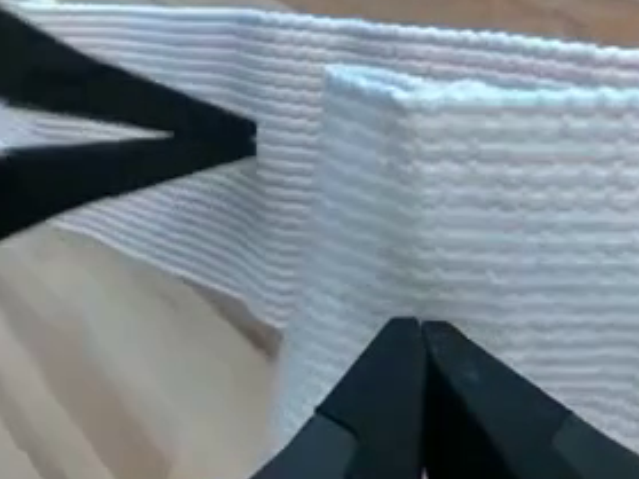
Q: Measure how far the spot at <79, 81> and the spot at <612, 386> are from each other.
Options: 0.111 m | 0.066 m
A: 0.111 m
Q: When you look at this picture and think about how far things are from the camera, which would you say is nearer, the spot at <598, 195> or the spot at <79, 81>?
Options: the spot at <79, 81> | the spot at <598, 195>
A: the spot at <598, 195>
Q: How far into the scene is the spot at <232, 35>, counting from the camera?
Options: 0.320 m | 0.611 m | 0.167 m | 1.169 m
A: 0.167 m
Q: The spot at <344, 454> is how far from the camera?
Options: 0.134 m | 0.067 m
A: 0.067 m
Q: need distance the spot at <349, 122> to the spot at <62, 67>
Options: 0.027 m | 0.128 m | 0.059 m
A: 0.059 m
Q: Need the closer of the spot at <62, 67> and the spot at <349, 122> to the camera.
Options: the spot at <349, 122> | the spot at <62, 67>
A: the spot at <349, 122>
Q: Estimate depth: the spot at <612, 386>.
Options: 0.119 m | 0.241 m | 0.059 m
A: 0.119 m
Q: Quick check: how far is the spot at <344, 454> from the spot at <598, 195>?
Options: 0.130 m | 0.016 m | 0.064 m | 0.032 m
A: 0.064 m
